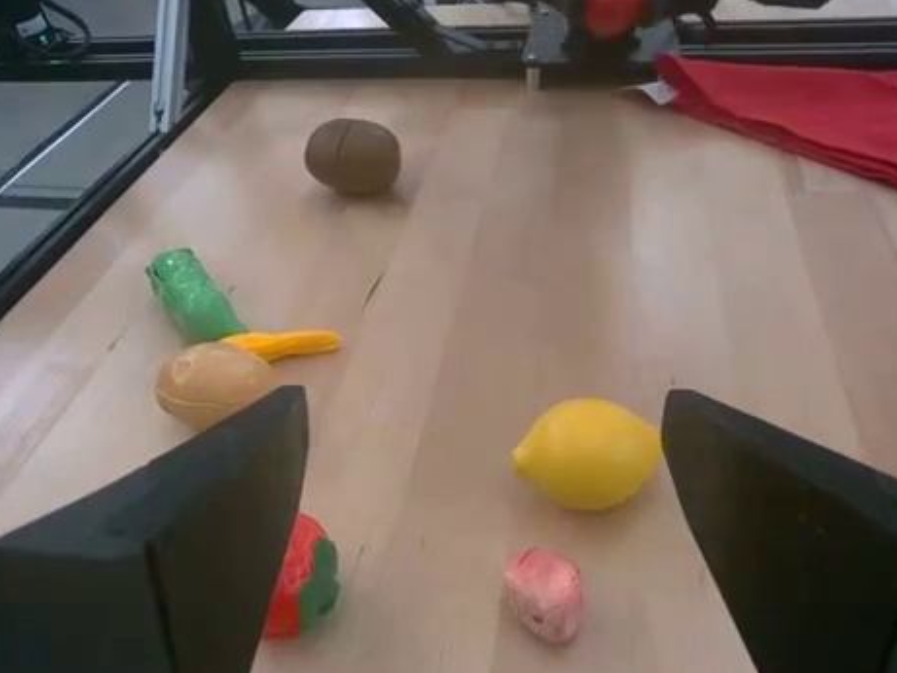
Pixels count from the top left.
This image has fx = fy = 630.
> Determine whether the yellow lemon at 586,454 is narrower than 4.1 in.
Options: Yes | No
Yes
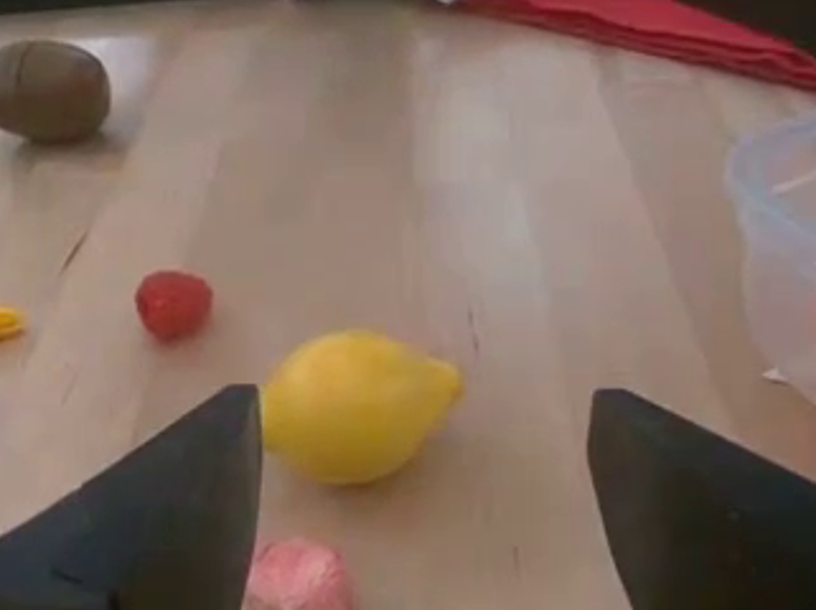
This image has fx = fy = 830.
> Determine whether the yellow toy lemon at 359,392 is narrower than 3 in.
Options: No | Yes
Yes
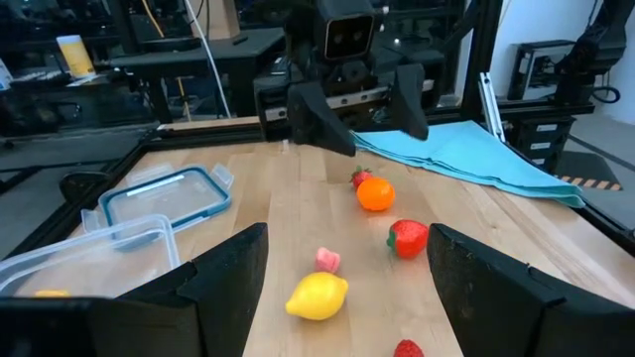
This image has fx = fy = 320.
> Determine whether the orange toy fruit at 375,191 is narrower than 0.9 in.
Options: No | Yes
No
